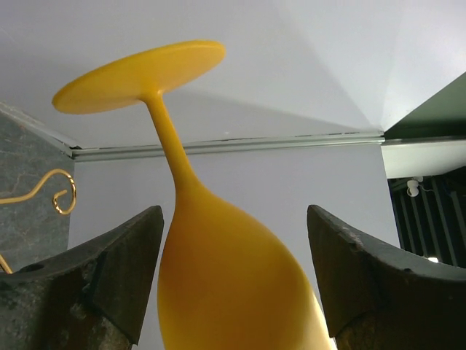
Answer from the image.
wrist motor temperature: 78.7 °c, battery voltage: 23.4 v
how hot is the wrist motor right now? the wrist motor is at 78.7 °c.
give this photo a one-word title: gripper
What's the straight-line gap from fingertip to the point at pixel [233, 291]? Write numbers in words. Five centimetres
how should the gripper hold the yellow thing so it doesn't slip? close the jaws gently but firmly on both sides of its wide rounded part and keep it steady while moving.
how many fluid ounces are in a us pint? 16 fluid ounces
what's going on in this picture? a smooth yellow object with a thin stem and a flat round end is between two dark gripper fingers, with pale grey surfaces behind it.
